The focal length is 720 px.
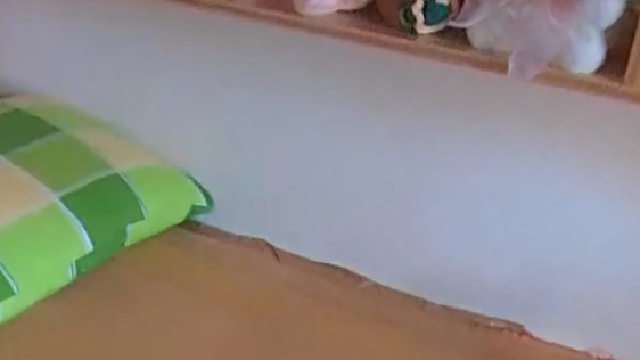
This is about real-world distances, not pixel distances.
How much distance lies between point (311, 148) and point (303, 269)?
185 mm

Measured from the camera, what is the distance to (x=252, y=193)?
1.271 metres

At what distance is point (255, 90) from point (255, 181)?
0.249m

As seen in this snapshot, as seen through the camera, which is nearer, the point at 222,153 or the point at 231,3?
the point at 231,3

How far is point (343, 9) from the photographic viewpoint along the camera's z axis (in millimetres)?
872

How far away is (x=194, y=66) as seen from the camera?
40.49 inches

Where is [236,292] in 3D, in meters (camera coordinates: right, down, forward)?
(-0.116, 0.156, 1.011)

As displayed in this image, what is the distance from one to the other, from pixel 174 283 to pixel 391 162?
35.1cm

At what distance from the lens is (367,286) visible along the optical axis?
1050 mm

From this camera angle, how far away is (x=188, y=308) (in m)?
0.966

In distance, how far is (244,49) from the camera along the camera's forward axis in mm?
944

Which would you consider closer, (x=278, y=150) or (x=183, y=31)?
(x=183, y=31)

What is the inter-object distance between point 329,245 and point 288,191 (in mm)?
116

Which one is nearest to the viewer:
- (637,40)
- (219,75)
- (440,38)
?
(637,40)

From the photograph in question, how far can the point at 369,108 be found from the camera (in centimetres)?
96.0

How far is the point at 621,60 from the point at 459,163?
13.54 inches

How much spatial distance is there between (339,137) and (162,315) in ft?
1.135

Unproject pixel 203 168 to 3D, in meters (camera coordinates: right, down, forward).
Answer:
(-0.198, -0.021, 1.237)

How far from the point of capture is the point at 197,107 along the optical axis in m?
1.121

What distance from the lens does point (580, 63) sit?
0.704m

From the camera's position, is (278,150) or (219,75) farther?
(278,150)

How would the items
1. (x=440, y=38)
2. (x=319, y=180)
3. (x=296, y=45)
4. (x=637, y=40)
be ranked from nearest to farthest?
(x=637, y=40), (x=440, y=38), (x=296, y=45), (x=319, y=180)

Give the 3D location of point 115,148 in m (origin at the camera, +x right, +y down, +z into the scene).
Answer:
(-0.307, -0.047, 1.099)
